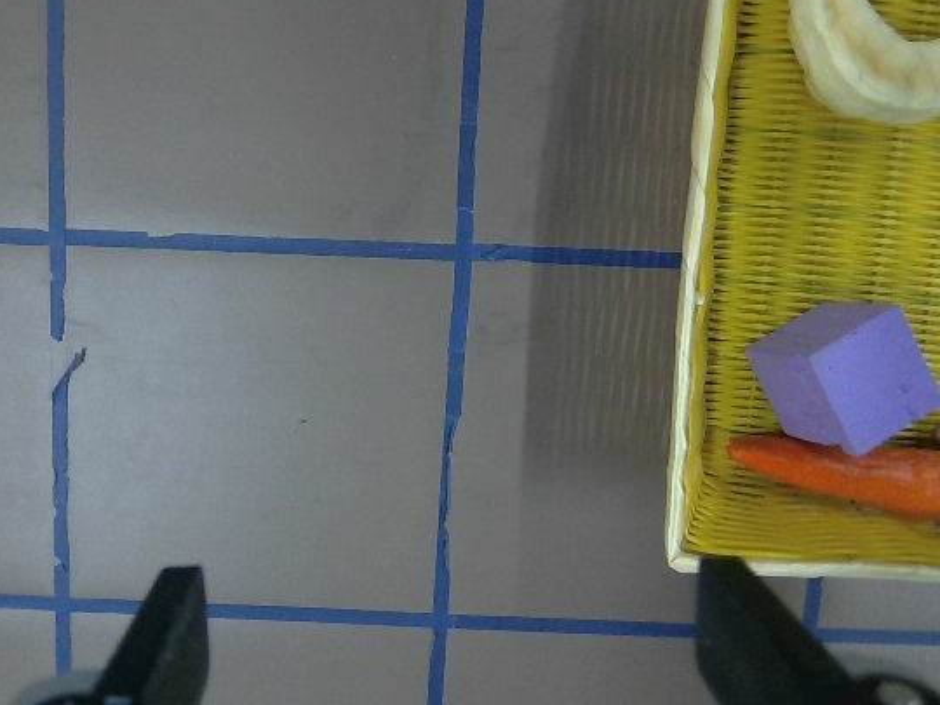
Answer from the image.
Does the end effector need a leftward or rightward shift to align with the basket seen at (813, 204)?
Right

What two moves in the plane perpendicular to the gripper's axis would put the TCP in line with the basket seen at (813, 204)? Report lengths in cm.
23cm to the right; 7cm up

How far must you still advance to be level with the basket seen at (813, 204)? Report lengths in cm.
32cm

